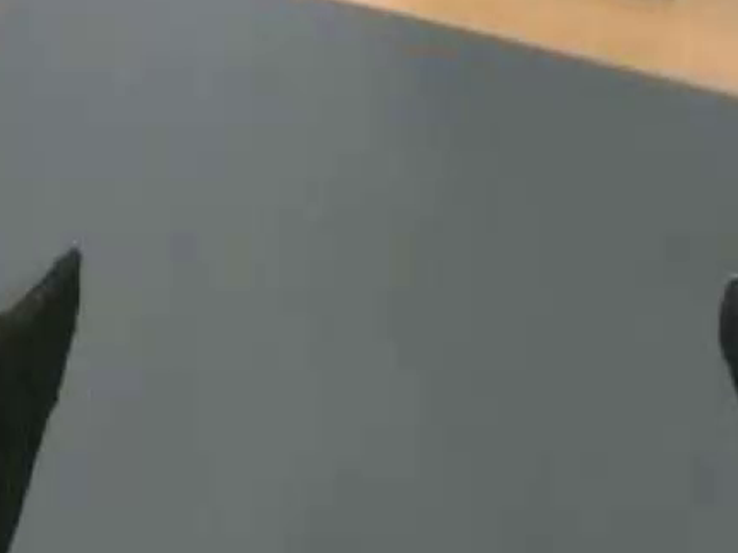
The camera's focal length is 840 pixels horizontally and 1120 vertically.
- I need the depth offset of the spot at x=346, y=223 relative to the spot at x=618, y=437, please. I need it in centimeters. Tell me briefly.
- It's 5.6 centimeters farther away.
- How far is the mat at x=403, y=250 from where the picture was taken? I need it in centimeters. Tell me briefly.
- Somewhere near 39.0 centimeters.
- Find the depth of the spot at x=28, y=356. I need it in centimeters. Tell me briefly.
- The spot at x=28, y=356 sits about 11.2 centimeters away.
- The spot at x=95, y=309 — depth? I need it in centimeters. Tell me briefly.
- 33.1 centimeters or so.
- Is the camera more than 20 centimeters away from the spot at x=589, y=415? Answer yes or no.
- Yes
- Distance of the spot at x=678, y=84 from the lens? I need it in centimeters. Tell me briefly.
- Roughly 54.7 centimeters from the viewpoint.
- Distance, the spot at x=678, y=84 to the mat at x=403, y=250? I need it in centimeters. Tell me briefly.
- I get 25.5 centimeters.
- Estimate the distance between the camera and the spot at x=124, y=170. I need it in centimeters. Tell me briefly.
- It's roughly 39.0 centimeters from the lens.
